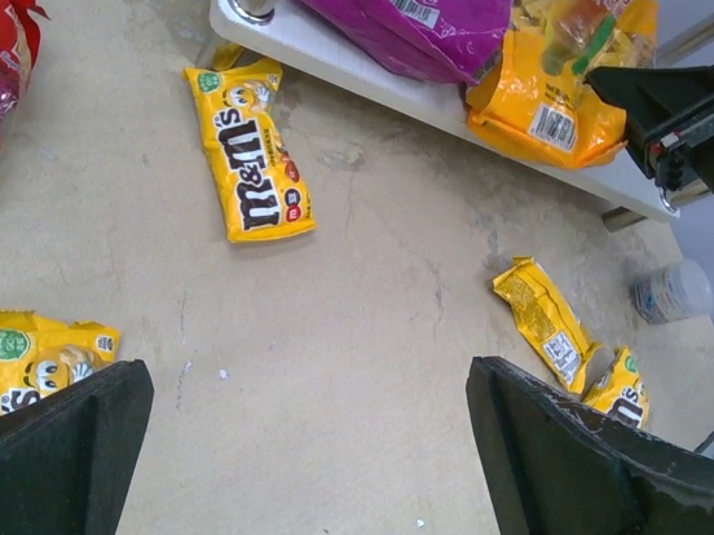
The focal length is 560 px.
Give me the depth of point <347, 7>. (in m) Roughly 0.324 meters from the viewpoint.
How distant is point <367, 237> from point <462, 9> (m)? 0.163 meters or so.
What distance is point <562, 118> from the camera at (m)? Point <562, 118> sits about 0.397 meters away.
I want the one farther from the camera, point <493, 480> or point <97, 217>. Point <97, 217> is the farther one.
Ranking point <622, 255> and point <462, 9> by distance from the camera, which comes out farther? The more distant is point <622, 255>.
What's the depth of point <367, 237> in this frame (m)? Estimated at 0.413 meters.
